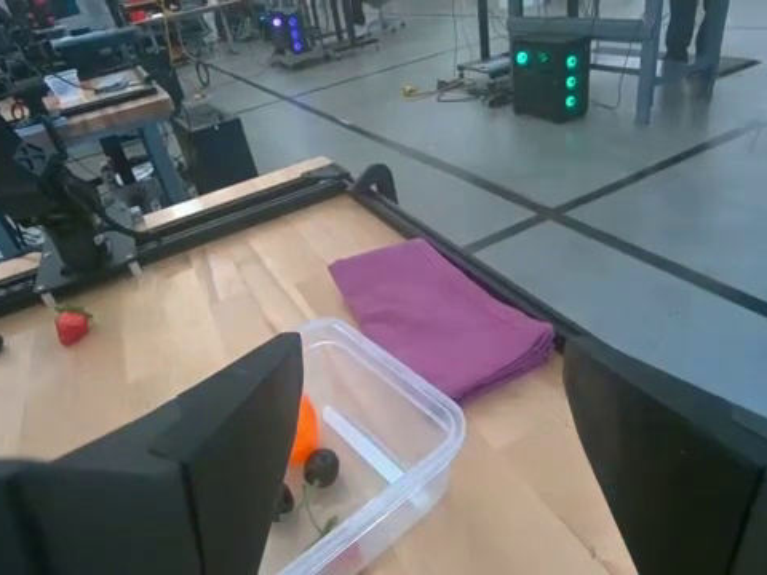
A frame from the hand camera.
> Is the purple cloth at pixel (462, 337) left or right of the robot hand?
Right for the purple cloth.
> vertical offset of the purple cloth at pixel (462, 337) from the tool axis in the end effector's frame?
Shift 14.2 centimeters down.
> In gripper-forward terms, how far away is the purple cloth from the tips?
About 30.0 centimeters, forward only.
